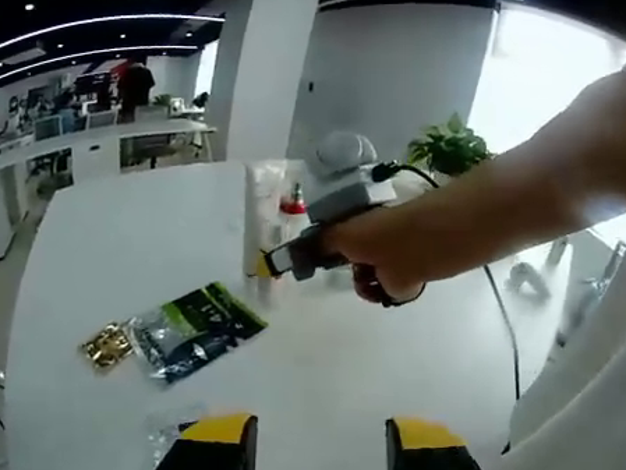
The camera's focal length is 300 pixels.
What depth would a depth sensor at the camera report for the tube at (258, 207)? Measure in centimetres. roughly 35.3 cm
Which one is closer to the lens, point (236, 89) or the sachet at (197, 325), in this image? the sachet at (197, 325)
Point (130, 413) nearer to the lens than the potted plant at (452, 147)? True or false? true
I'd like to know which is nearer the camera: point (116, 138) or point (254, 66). point (116, 138)
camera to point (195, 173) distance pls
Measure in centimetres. roughly 91.5 cm
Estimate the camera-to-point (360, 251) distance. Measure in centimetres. roughly 23.5 cm
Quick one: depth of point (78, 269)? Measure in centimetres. roughly 38.4 cm
